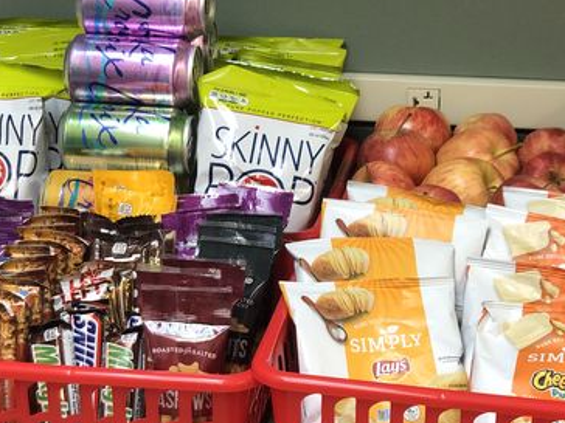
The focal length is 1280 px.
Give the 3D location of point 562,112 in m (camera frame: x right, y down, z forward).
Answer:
(0.40, -0.14, 1.84)

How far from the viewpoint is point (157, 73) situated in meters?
1.65

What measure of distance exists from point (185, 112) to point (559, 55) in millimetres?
549

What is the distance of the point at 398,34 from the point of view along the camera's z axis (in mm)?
1864

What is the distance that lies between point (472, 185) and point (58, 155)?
0.56 meters

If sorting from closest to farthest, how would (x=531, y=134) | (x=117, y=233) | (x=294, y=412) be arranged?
(x=294, y=412)
(x=117, y=233)
(x=531, y=134)

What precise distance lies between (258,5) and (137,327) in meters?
0.72

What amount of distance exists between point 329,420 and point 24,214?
52cm

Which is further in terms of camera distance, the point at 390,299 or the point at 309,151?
the point at 309,151

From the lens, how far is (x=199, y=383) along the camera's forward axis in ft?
3.95

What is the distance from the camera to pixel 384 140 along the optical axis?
5.75ft

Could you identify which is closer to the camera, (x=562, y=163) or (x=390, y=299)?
(x=390, y=299)

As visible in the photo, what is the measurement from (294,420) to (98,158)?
58cm

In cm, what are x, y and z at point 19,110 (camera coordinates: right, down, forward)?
(-35, -13, 169)

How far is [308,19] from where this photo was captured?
1.88m

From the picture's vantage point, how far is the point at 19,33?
1836 millimetres

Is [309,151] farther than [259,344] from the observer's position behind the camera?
Yes

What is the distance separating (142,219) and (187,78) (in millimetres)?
241

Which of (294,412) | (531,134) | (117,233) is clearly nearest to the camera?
(294,412)

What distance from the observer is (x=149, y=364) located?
1276 mm

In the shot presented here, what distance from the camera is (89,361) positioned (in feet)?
4.28

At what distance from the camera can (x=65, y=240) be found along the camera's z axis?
1.45 meters

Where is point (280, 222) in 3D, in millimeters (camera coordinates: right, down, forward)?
(-3, 13, 1482)
